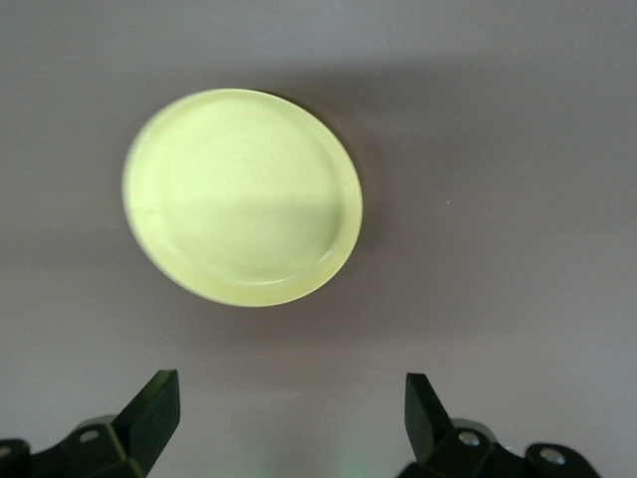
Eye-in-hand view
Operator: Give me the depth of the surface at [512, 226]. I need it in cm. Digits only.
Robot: 32.3
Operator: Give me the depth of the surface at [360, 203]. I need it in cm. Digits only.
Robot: 31.1
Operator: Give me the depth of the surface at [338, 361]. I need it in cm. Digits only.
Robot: 39.2
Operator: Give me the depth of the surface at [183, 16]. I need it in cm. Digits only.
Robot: 25.6
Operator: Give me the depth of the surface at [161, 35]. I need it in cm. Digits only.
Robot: 26.1
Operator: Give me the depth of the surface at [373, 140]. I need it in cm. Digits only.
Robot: 29.6
